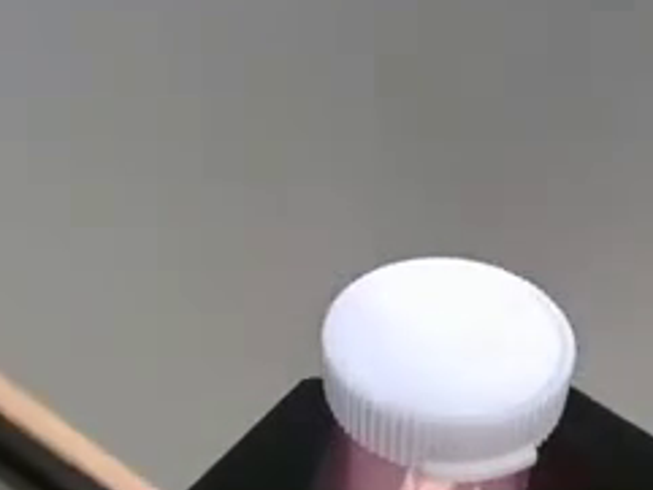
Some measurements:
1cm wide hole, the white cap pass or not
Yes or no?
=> no
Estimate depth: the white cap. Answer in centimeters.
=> Around 9cm.
